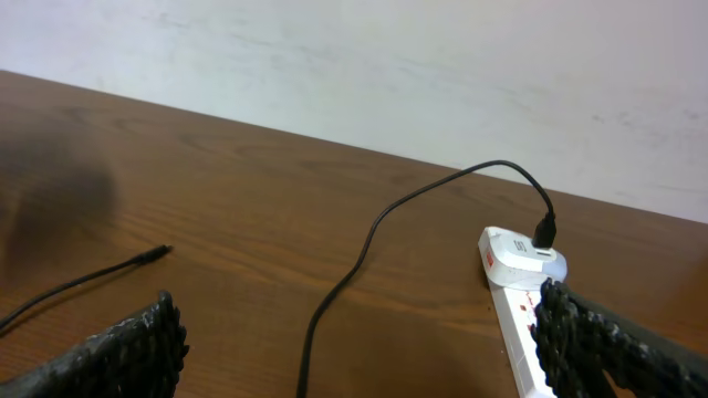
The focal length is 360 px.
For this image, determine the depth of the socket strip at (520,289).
33.2 centimetres
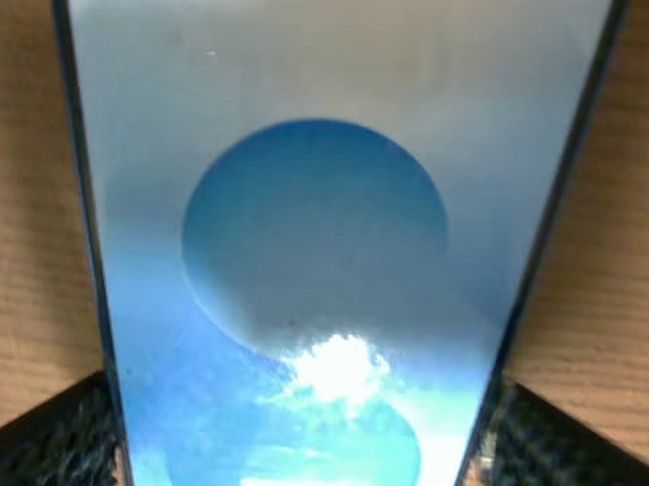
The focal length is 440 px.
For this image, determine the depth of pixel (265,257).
7.3 centimetres
